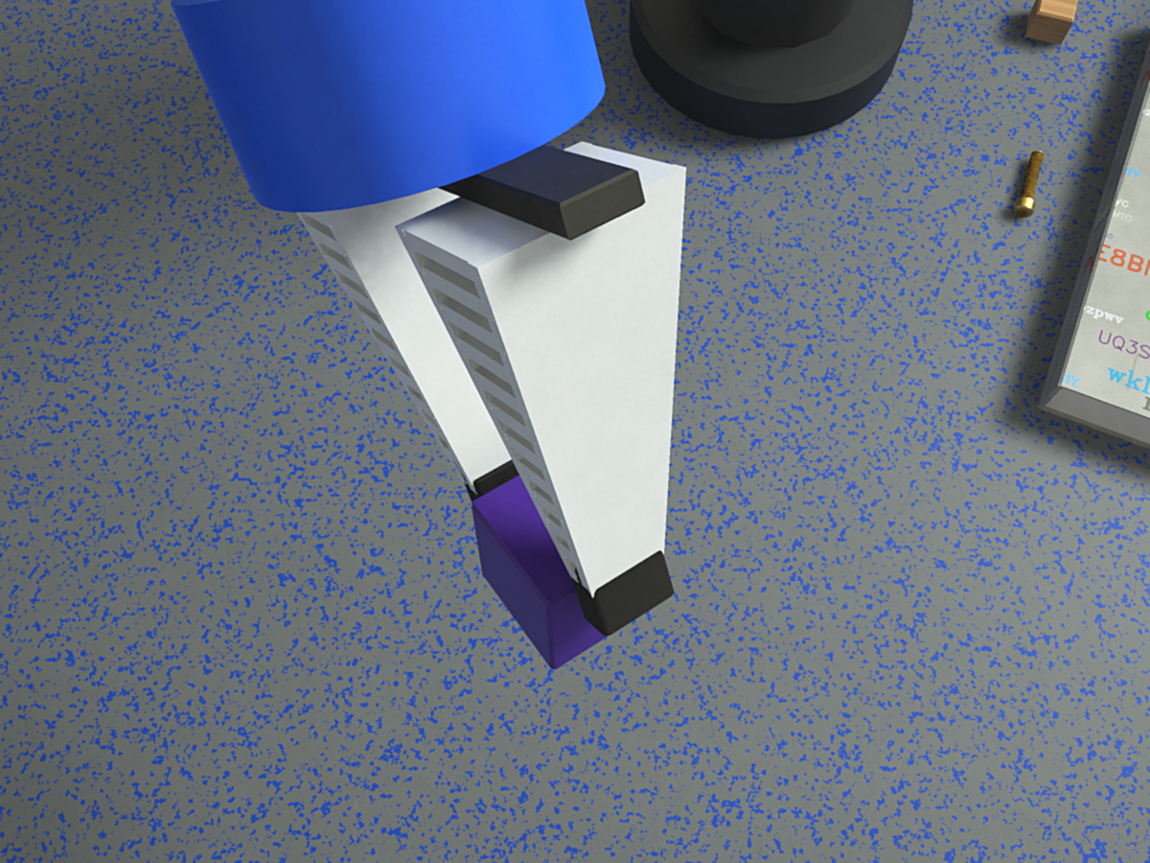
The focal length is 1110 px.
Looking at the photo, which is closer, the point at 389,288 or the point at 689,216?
the point at 389,288

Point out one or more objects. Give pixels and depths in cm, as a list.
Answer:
- bolt (1028, 187): 53.4 cm

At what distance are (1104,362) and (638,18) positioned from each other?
0.887 feet

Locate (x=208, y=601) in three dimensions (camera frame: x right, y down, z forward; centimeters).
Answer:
(-15.6, 7.2, 47.2)

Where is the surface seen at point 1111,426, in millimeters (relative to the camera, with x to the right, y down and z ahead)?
(236, -2, 490)

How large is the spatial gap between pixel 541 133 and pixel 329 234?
0.250 feet

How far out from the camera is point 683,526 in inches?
18.91

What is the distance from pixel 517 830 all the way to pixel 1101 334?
32.4cm

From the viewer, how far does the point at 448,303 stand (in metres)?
0.195

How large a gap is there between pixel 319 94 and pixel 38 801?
37.6 cm

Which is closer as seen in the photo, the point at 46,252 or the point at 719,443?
the point at 719,443

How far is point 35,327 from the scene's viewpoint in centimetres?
52.3

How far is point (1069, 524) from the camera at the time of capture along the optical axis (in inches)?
18.80

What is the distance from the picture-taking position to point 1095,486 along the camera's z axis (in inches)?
19.05

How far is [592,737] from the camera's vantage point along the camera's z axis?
0.448 m

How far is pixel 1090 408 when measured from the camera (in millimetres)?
484

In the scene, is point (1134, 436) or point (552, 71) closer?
point (552, 71)

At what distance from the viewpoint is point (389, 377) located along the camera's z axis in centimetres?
51.0
